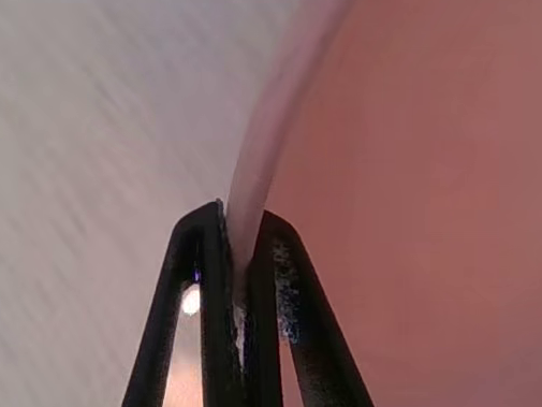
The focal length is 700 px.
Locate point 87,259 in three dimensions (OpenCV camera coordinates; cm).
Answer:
(-5.0, 1.5, 18.4)

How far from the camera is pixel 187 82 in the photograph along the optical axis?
174mm

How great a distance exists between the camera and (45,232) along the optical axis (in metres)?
0.18

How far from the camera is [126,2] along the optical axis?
160mm

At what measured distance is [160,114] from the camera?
0.17m

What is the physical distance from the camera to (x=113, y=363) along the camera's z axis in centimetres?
20.3

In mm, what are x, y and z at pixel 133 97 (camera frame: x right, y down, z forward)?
(-34, -26, 170)

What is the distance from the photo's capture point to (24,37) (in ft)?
0.51

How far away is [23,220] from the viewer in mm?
172

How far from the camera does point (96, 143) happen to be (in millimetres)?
171

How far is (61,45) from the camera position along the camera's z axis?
15.8 centimetres

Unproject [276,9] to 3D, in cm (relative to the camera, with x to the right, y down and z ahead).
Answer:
(0.1, -4.7, 17.6)
